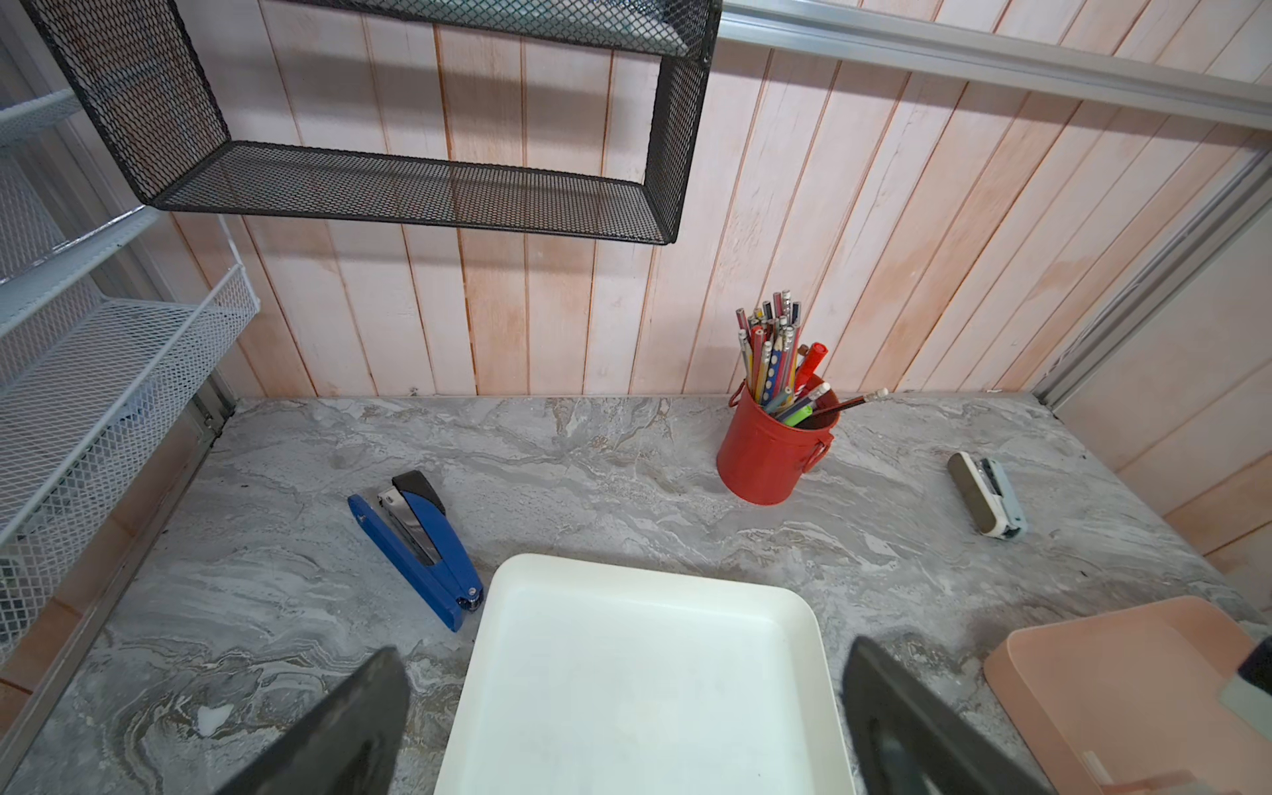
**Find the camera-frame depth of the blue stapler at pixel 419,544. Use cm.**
It's about 38.3 centimeters away.

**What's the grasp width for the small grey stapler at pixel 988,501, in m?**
Probably around 0.055 meters.

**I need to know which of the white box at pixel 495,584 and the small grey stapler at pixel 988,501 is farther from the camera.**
The small grey stapler is farther.

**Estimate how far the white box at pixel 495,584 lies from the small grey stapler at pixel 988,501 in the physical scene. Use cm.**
Around 52.2 centimeters.

